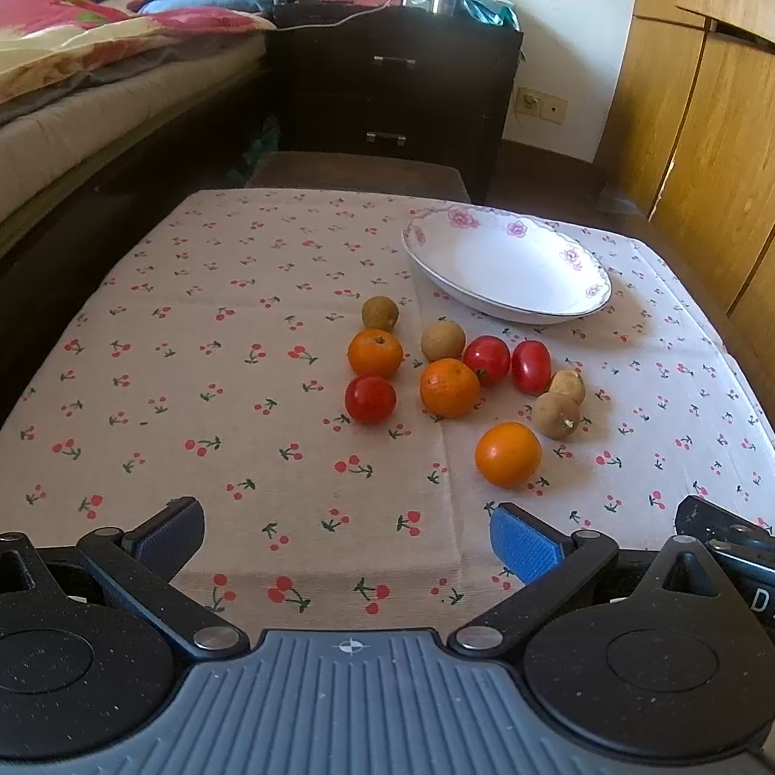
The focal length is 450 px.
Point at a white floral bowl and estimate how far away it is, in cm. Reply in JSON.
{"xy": [499, 262], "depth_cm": 37.8}
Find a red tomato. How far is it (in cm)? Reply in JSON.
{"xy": [369, 396], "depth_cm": 23.6}
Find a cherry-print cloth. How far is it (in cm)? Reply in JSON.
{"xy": [201, 375], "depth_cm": 26.1}
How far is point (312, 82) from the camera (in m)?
0.818
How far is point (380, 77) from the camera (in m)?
0.802
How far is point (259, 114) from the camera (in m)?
0.801
